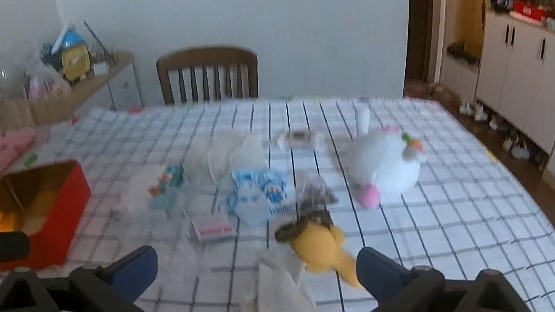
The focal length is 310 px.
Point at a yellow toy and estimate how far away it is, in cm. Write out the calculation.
Position in the image: (315, 239)
Opposite edges: (309, 270), (343, 232)
Apparent span = √((343 - 309)² + (270 - 232)²) = 51 px
Real span ≈ 5.5 cm
Depth = focal length · real span / apparent span = 310 · 5.5 / 51 = 33.4 cm
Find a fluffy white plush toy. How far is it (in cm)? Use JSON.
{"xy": [385, 161], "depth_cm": 38.2}
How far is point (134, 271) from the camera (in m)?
0.104
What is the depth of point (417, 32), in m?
2.615
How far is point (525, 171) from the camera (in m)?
1.626
